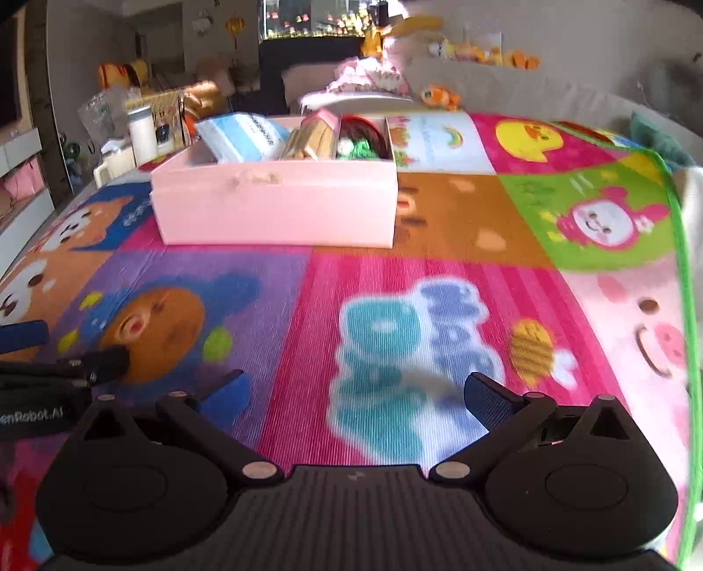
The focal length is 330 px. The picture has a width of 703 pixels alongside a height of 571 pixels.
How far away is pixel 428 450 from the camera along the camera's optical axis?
12.8 cm

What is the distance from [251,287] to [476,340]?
0.478 ft

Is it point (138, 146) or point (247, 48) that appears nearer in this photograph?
point (138, 146)

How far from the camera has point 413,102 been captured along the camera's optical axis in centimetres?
140.5

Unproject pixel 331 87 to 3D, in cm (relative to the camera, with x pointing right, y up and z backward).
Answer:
(-14.8, 123.2, -163.9)

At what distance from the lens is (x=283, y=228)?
0.239 metres

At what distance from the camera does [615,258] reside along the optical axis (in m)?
0.234

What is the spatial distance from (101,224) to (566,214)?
52.9 cm

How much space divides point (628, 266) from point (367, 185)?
0.247 meters

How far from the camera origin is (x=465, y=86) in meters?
1.216

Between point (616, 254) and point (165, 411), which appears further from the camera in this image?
point (616, 254)

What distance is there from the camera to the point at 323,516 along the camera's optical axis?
44 millimetres

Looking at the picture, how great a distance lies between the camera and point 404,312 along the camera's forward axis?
0.194 m

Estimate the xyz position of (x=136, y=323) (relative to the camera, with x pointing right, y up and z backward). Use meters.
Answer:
(-0.147, -0.018, -0.182)

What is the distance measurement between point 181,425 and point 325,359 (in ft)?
0.340

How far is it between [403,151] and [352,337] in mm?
323

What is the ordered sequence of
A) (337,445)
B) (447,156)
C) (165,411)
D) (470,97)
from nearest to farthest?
1. (165,411)
2. (337,445)
3. (447,156)
4. (470,97)

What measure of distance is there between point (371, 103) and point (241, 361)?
4.924 feet

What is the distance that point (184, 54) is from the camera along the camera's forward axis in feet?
12.074

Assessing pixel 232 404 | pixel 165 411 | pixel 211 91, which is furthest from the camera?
pixel 211 91

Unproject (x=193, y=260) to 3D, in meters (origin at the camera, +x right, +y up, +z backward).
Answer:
(-0.129, 0.028, -0.235)

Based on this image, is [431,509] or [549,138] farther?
[549,138]

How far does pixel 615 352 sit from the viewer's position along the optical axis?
0.540 feet
